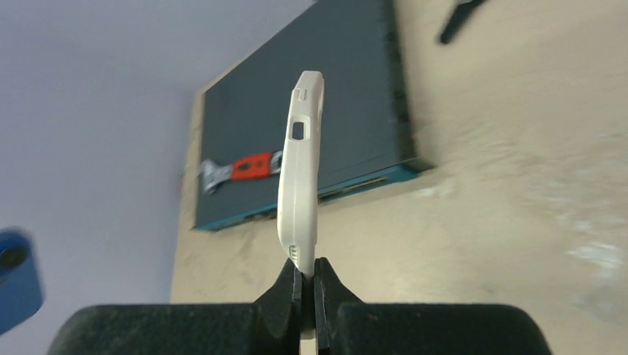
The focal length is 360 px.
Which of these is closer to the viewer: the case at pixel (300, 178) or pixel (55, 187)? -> the case at pixel (300, 178)
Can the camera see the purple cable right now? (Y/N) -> N
